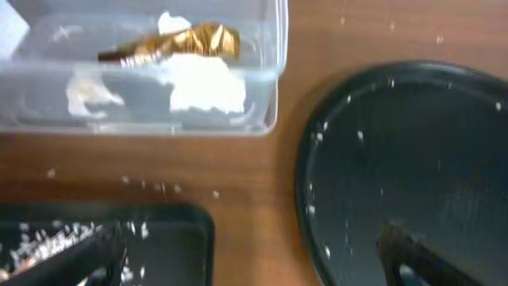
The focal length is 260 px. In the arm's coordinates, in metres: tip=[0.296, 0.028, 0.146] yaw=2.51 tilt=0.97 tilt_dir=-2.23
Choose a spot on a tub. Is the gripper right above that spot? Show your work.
Tub: pixel (270, 94)
Spot straight below the gripper: (246, 267)
Error right in the picture ~ 0.023 m
Error up in the picture ~ 0.187 m
Picture right, in the arm's axes = (cos(yaw), sin(yaw)) = (cos(2.51), sin(2.51)) = (-0.807, 0.590)
Picture up, in the arm's axes = (-sin(yaw), cos(yaw)) = (-0.590, -0.807)
Move = error right * picture right + error up * picture up = 0.023 * (-0.807, 0.590) + 0.187 * (-0.590, -0.807) = (-0.129, -0.137) m
New position = tip + move = (0.296, 0.028) + (-0.129, -0.137) = (0.167, -0.109) m
Distance to move = sqrt((-0.129)**2 + (-0.137)**2) = 0.188 m
Lined up (within 0.02 m)? 0.188 >= 0.02, so no
